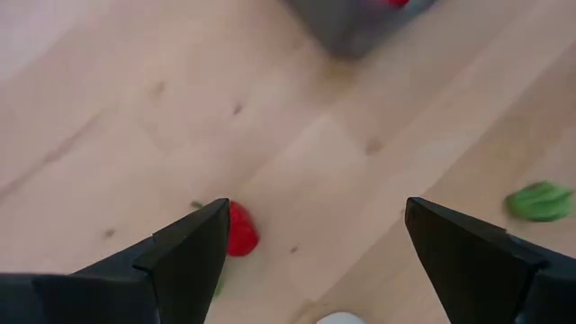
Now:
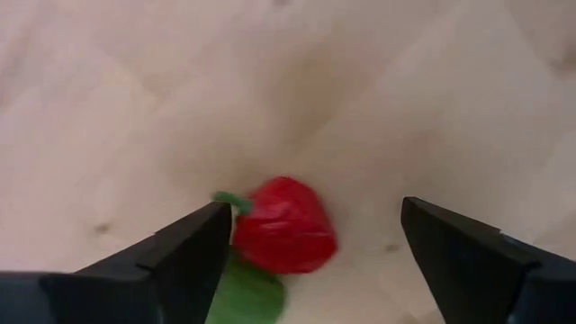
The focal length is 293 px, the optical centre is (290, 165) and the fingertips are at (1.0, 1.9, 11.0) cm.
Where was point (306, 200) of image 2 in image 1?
[243, 213]
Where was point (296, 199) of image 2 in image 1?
[238, 212]
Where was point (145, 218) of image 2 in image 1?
[140, 225]
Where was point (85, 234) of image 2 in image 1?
[96, 238]
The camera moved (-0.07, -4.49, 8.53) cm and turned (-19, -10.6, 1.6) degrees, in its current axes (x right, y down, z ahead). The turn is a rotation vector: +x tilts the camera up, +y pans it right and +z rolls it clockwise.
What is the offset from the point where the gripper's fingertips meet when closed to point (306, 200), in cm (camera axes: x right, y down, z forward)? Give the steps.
Match in image 1: (243, 213)
Lens distortion: small
Without the rotation = (243, 213) rotated by (19, 10.6, -1.6) degrees = (298, 115)
Disparity in y = 115 - 200 = -85 px
Pixels from centre = 115 - 165 = -50 px
Depth = (focal length × move down - pixels from centre × move ahead) / disparity = (293 × (-4.49) - (-50) × 8.53) / (-85) = (-1315.57 - (-426.5)) / (-85) = -889.07 / (-85) = 10.5 cm
Right of the camera = (x - centre x) × depth / focal length = (306 - 290) × 10.5 / 293 = 0.6 cm
Down from the camera = (y - centre y) × depth / focal length = (200 - 165) × 10.5 / 293 = 1.3 cm
From the fingertips = (right, down, depth) - fingertips = (0.6, 1.3, 10.5) - (1.0, 1.9, 11.0) = (-0.4, -0.6, -0.5) cm
If I closed now, would that point be between the fingertips? yes
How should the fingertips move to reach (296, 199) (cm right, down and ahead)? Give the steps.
Match in image 1: (238, 212)
Lens distortion: small
Without the rotation = (238, 212) rotated by (19, 10.6, -1.6) degrees = (293, 114)
Disparity in y = 114 - 199 = -85 px
Pixels from centre = 114 - 165 = -51 px
Depth = (focal length × move down - pixels from centre × move ahead) / disparity = (293 × (-4.49) - (-51) × 8.53) / (-85) = (-1315.57 - (-435.03)) / (-85) = -880.54 / (-85) = 10.4 cm
Right of the camera = (x - centre x) × depth / focal length = (296 - 290) × 10.4 / 293 = 0.2 cm
Down from the camera = (y - centre y) × depth / focal length = (199 - 165) × 10.4 / 293 = 1.2 cm
From the fingertips = (right, down, depth) - fingertips = (0.2, 1.2, 10.4) - (1.0, 1.9, 11.0) = (-0.8, -0.7, -0.6) cm
If I closed now, would that point be between the fingertips? yes
